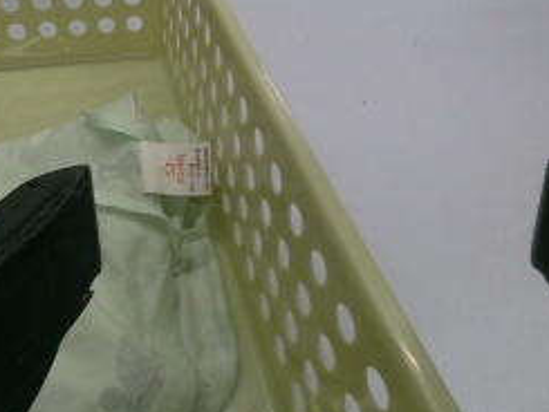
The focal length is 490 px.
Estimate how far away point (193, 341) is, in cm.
16.5
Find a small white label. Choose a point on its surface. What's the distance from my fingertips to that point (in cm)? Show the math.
Where the fingertips would meet: pixel (306, 187), depth ≈ 11.4 cm
Small white label: pixel (173, 162), depth ≈ 18.5 cm
Ahead = object depth - fingertip depth = 18.5 - 11.4 = 7.1 cm
Right of the fingertips ≈ -4.4 cm
Down from the fingertips ≈ -0.5 cm
Straight-line distance = √(ahead² + right² + down²) = √(7.1² + (-4.4)² + (-0.5)²) = 8.4 cm
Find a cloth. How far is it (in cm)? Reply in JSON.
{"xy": [146, 359], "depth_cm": 14.3}
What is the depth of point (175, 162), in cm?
18.6
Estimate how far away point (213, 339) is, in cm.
16.7
